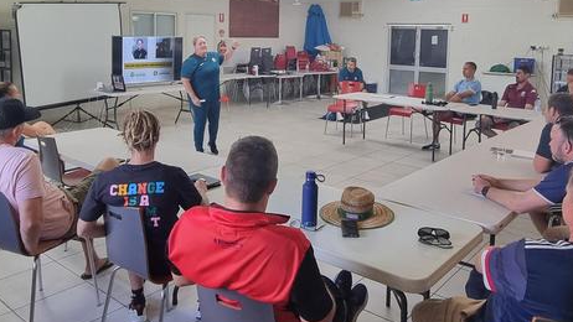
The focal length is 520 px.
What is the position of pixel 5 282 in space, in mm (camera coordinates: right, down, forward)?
(-1710, 744, 3264)

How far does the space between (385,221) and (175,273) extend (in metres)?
0.93

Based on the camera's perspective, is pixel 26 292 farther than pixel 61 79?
No

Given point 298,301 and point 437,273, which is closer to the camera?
point 298,301

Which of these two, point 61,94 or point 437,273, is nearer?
point 437,273

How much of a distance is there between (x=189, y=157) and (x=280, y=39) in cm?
963

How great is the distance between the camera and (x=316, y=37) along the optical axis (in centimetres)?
1307

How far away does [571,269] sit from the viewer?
139cm

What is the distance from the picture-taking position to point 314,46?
13.0 metres

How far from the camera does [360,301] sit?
2078 mm

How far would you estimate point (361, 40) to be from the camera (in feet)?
41.8

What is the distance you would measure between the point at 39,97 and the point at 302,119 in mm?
4241

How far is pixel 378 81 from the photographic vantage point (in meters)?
12.6

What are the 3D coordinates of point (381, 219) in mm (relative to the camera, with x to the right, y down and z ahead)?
(422, 261, 2295)

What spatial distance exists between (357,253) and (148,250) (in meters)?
0.92

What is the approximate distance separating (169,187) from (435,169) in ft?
5.81

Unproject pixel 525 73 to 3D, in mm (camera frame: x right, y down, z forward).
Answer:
(3197, -1170, 6797)

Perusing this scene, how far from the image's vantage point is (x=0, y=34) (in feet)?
24.8

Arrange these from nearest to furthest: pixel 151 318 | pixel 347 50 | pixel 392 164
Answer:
pixel 151 318, pixel 392 164, pixel 347 50

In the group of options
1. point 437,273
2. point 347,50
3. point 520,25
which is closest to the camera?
point 437,273

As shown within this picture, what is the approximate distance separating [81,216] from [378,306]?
1675 millimetres

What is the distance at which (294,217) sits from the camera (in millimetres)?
2374

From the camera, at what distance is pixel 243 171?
1.58 meters
